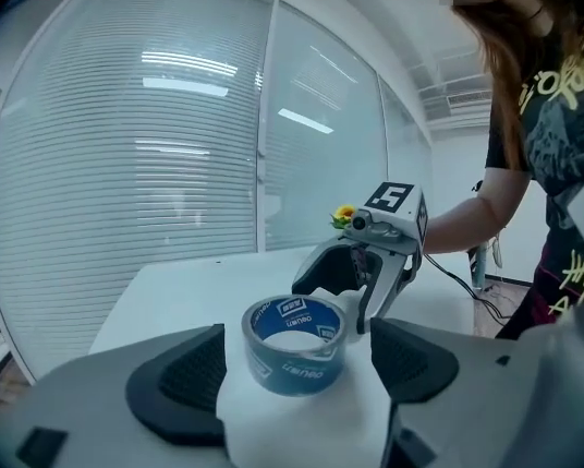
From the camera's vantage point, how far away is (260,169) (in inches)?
23.93

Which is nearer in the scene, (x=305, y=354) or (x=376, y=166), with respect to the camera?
(x=305, y=354)

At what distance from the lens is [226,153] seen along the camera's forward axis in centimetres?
53.1

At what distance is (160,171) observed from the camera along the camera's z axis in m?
0.420

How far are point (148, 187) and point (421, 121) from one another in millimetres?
3100

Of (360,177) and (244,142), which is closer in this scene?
(244,142)

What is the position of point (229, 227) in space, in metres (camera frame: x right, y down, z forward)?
(-0.223, -0.024, 0.566)

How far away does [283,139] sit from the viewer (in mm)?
654

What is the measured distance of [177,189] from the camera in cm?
45.5

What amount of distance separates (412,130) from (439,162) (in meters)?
1.031

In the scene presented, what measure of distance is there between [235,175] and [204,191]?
4.99 inches

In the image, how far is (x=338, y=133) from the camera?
837 millimetres

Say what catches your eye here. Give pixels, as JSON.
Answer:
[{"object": "tape", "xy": [295, 345]}]

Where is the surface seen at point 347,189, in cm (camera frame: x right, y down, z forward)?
(32.1, -26.3, 91.7)

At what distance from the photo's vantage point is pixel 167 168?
43.0 centimetres

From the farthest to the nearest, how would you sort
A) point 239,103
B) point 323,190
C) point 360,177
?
point 360,177 > point 323,190 > point 239,103

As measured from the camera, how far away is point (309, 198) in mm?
767

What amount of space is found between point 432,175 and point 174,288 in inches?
126.69
